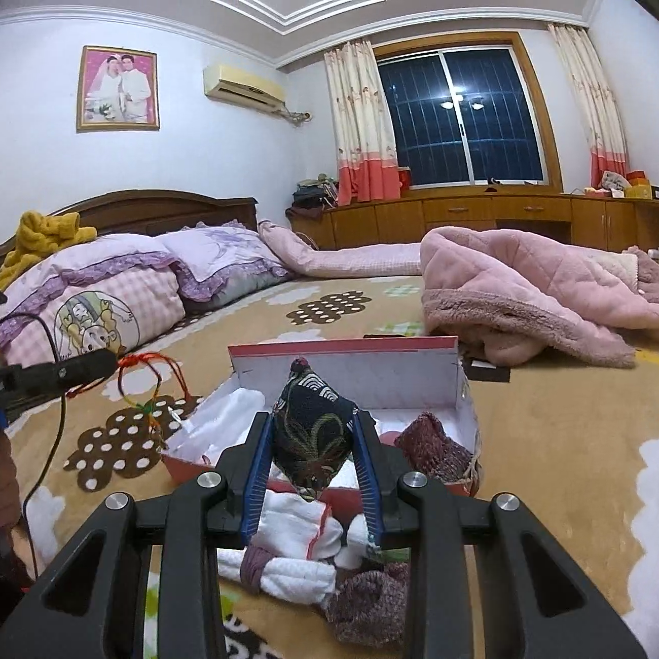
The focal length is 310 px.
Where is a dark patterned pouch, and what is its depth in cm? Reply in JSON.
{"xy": [312, 431], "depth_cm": 10.8}
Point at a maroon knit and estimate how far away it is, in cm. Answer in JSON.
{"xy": [370, 603], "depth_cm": 11.8}
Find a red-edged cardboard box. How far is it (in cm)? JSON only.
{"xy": [345, 350], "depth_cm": 34.1}
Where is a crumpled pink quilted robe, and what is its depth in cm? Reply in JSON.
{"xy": [533, 299], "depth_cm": 35.8}
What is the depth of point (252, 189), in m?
2.210
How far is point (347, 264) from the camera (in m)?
1.168
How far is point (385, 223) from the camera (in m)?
2.253
